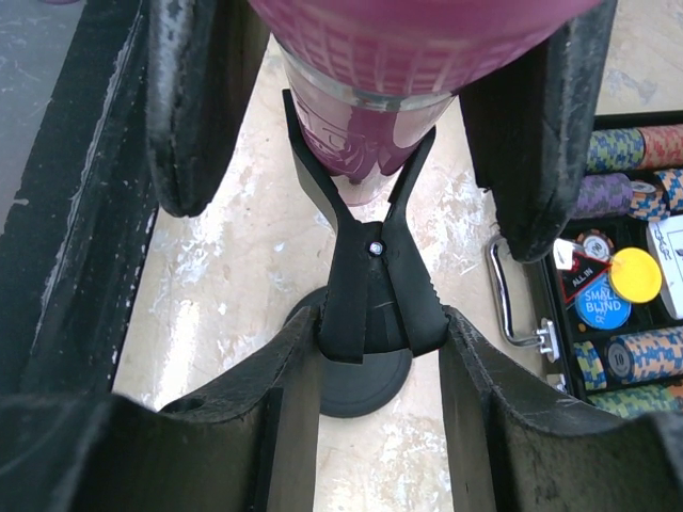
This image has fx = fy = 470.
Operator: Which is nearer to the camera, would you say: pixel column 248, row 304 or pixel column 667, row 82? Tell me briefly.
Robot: Going with pixel column 248, row 304.
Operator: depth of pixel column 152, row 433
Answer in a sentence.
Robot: Its depth is about 4.4 cm.
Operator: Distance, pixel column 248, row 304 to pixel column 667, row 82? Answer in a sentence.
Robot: I'd say 49.0 cm.
